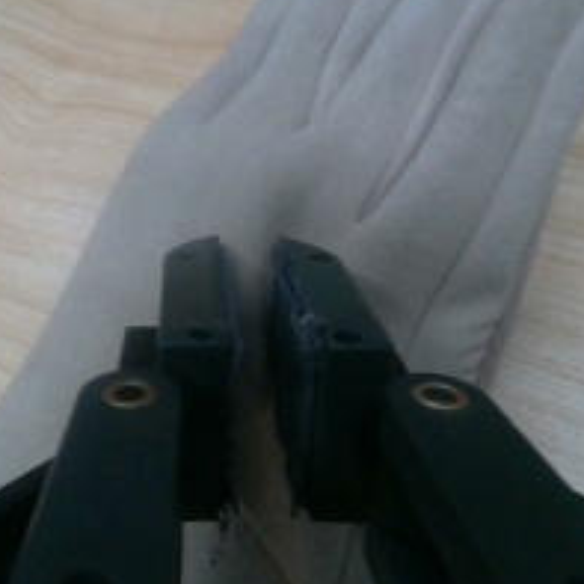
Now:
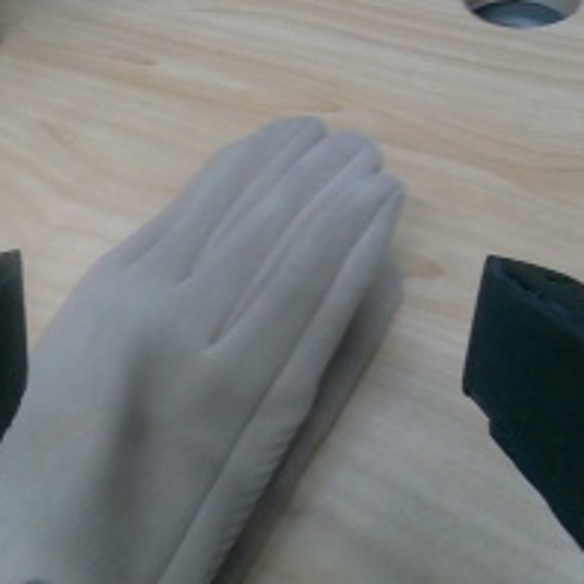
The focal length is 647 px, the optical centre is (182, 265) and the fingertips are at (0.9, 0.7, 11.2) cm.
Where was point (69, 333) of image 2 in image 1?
[140, 227]
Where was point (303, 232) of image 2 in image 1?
[483, 34]
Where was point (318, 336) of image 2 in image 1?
[520, 191]
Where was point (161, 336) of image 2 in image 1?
[291, 210]
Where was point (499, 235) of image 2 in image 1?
out of view
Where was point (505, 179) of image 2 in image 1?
out of view
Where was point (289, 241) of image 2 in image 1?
[459, 52]
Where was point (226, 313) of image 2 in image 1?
[381, 168]
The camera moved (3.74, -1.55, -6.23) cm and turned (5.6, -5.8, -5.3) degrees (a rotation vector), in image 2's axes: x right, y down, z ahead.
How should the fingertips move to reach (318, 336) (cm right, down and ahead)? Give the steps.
In image 1: (520, 191)
Lens distortion: small
Without the rotation = (520, 191) rotated by (-5.6, 5.8, 5.3) degrees = (609, 288)
Parallax in x = 609 - 318 = 291 px
Pixels from centre = 609 - 182 = 427 px
Depth = (focal length * move right - pixels from centre * move ahead) / parallax = (647 * 3.74 - 427 * (-6.23)) / 291 = (2419.78 - (-2660.21)) / 291 = 5079.99 / 291 = 17.5 cm
Right of the camera = (x - centre x) * depth / focal length = (318 - 182) * 17.5 / 647 = 3.7 cm
Down from the camera = (y - centre y) * depth / focal length = (336 - 265) * 17.5 / 647 = 1.9 cm
Offset = (right, down, depth) - fingertips = (3.7, 1.9, 17.5) - (0.9, 0.7, 11.2) = (2.8, 1.2, 6.3) cm
Between the fingers? no
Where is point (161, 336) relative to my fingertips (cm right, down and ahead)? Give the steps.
In image 1: (291, 210)
Lens distortion: small
Without the rotation = (291, 210) rotated by (-5.6, 5.8, 5.3) degrees = (361, 286)
Parallax in x = 361 - 161 = 200 px
Pixels from centre = 361 - 182 = 179 px
Depth = (focal length * move right - pixels from centre * move ahead) / parallax = (647 * 3.74 - 179 * (-6.23)) / 200 = (2419.78 - (-1115.17)) / 200 = 3534.95 / 200 = 17.7 cm
Right of the camera = (x - centre x) * depth / focal length = (161 - 182) * 17.7 / 647 = -0.6 cm
Down from the camera = (y - centre y) * depth / focal length = (336 - 265) * 17.7 / 647 = 1.9 cm
Offset = (right, down, depth) - fingertips = (-0.6, 1.9, 17.7) - (0.9, 0.7, 11.2) = (-1.5, 1.2, 6.5) cm
Between the fingers? no
